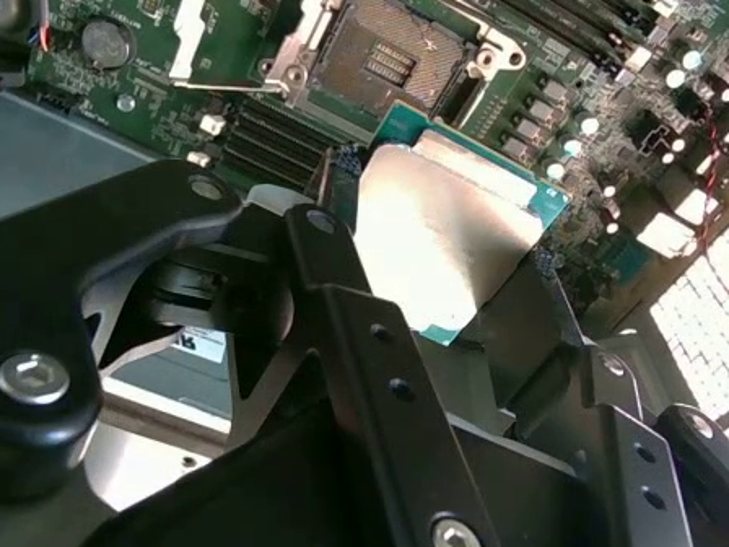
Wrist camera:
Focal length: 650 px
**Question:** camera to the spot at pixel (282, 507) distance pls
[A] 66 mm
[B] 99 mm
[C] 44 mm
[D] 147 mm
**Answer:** A

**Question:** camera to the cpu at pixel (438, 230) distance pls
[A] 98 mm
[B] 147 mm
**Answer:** B

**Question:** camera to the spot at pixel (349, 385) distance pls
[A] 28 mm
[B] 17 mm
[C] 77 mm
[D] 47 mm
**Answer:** C

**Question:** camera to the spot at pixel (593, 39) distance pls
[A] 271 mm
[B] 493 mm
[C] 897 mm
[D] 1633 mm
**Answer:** A

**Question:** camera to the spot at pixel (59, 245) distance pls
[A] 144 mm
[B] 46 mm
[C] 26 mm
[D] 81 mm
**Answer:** D

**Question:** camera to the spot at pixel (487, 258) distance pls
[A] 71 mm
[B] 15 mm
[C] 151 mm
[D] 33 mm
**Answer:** C

